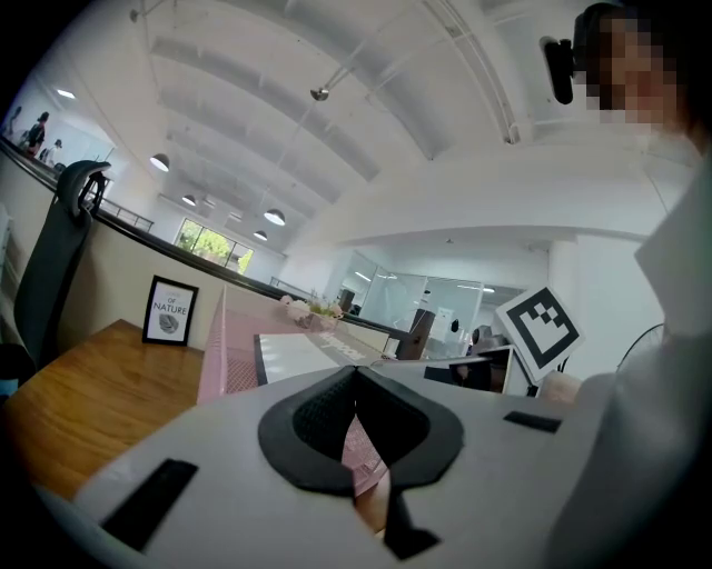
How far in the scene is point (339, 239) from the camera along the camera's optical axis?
329.5cm

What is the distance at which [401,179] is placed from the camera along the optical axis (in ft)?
8.344

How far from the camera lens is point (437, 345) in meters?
3.018

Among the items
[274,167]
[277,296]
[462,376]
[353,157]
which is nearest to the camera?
[462,376]

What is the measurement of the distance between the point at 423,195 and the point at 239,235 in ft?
19.091

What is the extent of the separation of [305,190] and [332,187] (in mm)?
798

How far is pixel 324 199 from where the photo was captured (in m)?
4.232

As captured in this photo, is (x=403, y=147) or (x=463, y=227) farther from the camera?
(x=403, y=147)

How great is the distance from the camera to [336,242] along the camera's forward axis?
11.164ft

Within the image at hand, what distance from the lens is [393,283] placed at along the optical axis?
4.481m

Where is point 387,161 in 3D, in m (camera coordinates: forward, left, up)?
(2.722, -0.577, 2.288)

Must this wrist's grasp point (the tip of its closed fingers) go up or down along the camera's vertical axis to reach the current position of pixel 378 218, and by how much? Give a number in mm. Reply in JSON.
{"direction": "up", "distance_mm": 1110}

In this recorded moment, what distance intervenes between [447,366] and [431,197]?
2341 mm

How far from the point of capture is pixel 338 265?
12.033 feet

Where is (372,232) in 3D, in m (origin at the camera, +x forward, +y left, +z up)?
(2.598, -0.242, 0.806)

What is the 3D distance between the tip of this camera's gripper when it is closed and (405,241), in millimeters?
2436

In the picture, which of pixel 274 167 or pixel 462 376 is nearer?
pixel 462 376

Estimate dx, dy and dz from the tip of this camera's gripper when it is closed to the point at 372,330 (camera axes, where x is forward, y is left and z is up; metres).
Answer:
(0.851, -0.081, -0.225)

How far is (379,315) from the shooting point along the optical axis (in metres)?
4.410

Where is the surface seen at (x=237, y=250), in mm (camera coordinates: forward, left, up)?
(5082, 4153, 1143)

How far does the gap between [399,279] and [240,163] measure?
5.253 metres

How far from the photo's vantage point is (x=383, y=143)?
7.731ft

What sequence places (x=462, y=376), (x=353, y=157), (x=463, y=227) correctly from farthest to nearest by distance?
(x=353, y=157) → (x=463, y=227) → (x=462, y=376)

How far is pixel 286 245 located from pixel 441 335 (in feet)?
19.232

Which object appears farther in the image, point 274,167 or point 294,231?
point 294,231

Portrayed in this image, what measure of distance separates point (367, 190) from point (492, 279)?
305.2cm

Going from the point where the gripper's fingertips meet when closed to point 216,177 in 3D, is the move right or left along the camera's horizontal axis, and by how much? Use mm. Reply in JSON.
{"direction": "left", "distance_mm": 4211}
